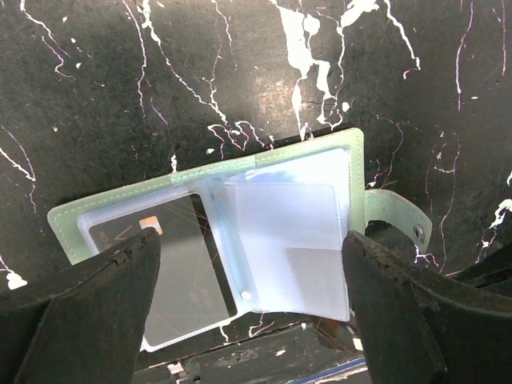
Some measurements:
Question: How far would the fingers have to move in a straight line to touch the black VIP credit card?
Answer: 7.1 centimeters

